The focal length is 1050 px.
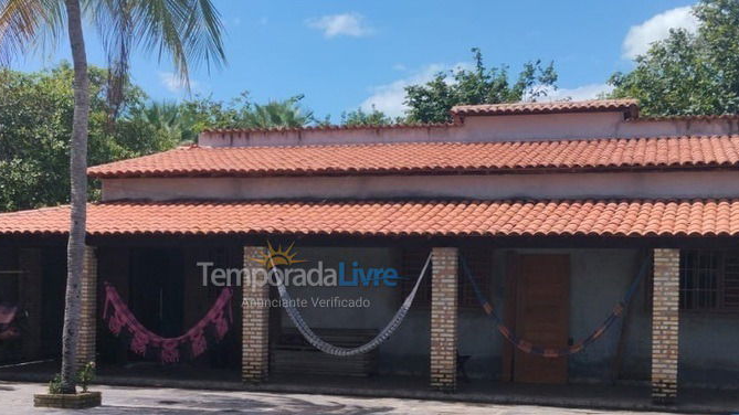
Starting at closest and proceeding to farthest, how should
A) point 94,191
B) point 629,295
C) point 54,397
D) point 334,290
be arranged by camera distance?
point 54,397 → point 629,295 → point 334,290 → point 94,191

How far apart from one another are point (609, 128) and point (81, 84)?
978cm

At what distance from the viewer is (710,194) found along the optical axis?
52.4ft

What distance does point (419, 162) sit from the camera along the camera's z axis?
57.6 ft

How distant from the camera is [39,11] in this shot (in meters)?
13.4

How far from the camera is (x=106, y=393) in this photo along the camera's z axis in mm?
14244

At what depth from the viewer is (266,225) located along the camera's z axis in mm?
15441

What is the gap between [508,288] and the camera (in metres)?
16.4

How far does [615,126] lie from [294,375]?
7249 millimetres

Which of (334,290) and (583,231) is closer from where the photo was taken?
(583,231)

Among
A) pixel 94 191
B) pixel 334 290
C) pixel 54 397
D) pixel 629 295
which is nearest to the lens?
pixel 54 397

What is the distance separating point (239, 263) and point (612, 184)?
20.3ft

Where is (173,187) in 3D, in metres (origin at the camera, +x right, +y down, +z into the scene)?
(-3.47, -0.36, 18.52)

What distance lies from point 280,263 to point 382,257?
1734 millimetres

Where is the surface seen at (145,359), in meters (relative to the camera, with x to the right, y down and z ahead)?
(-4.03, 2.73, 18.59)

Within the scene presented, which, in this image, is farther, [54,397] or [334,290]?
[334,290]

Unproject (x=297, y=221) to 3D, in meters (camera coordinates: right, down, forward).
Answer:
(-1.08, 0.21, 15.67)

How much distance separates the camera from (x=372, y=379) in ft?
53.4

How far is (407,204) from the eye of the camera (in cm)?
1682

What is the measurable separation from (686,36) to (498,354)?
16.8 meters

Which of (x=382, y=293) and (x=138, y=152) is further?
(x=138, y=152)

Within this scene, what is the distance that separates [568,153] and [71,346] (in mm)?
8777

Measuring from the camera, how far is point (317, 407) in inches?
507
